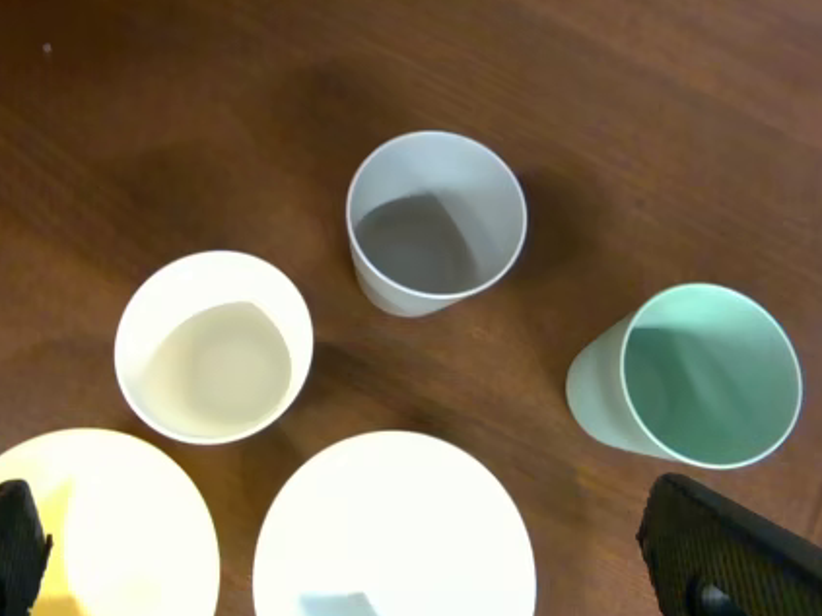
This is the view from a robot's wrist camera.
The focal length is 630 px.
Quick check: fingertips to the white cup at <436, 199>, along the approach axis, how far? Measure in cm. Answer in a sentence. The along-axis distance from the fingertips to the white cup at <436, 199> works out to 24.3 cm.
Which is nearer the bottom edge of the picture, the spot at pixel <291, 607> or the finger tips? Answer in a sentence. The spot at pixel <291, 607> is closer to the bottom edge than the finger tips.
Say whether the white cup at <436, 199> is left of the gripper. No.
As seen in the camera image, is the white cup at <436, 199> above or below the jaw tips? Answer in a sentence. In the camera image, the white cup at <436, 199> is above the jaw tips.
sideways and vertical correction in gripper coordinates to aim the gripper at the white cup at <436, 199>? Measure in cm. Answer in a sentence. It's 4.5 cm to the right and 3.0 cm down in the gripper's frame.
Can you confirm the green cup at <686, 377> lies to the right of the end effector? Yes.
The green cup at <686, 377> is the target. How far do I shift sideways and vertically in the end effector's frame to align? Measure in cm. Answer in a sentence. Move the gripper 17.4 cm to the right and 11.1 cm down.
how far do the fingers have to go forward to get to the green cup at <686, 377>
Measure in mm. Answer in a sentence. The forward offset of the green cup at <686, 377> from the gripper's fingertips along the gripper's pointing direction is 200 mm.
